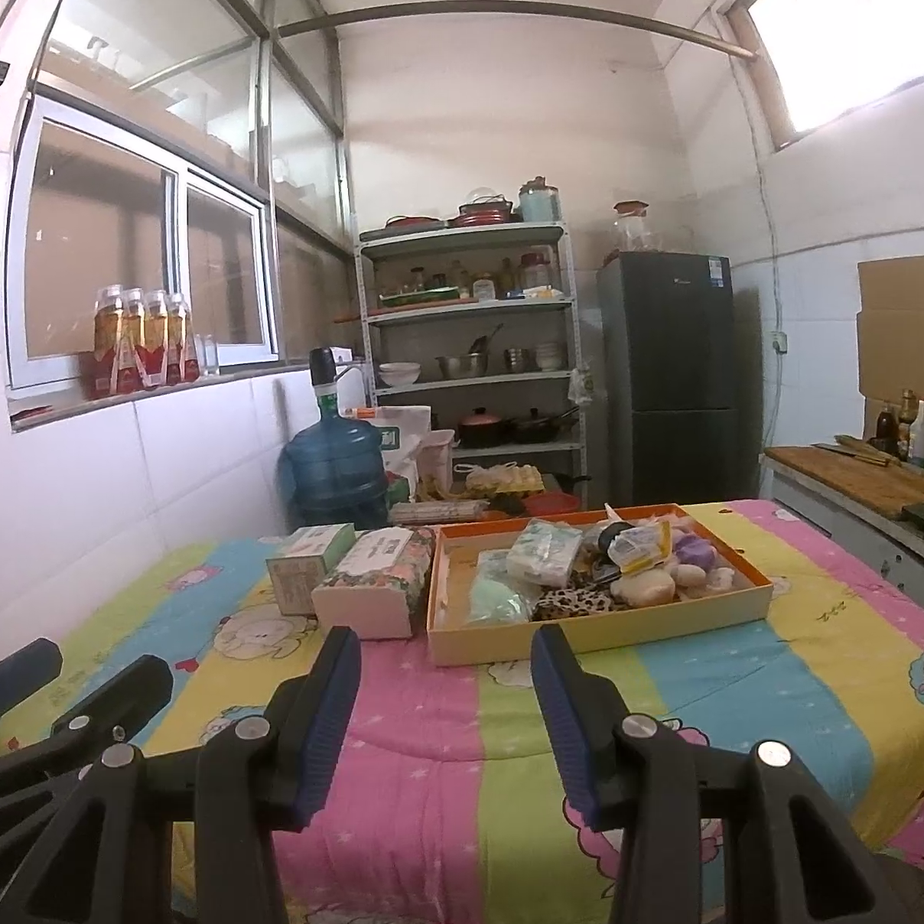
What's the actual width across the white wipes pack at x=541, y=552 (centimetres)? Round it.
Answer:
About 6 centimetres
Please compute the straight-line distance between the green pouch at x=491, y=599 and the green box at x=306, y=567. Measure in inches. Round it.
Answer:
About 7 inches
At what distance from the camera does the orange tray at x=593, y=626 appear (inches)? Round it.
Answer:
About 14 inches
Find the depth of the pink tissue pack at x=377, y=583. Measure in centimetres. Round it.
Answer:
About 39 centimetres
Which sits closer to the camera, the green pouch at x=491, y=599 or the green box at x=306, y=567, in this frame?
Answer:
The green pouch
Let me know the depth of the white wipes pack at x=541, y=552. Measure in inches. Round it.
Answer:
About 16 inches
